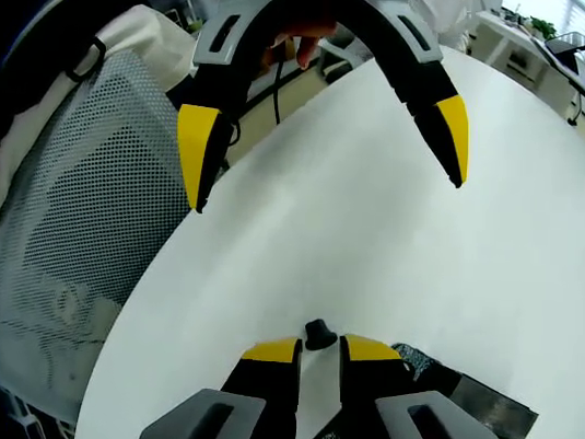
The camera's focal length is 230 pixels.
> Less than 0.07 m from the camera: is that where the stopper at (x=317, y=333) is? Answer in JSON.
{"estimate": false}
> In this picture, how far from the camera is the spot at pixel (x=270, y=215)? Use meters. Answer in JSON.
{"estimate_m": 0.171}
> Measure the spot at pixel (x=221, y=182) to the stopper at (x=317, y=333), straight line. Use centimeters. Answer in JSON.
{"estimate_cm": 14.5}
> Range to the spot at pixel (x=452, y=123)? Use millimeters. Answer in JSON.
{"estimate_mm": 89}
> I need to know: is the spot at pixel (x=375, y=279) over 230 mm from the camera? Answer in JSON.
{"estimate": false}
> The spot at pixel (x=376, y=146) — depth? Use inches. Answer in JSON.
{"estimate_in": 7.3}
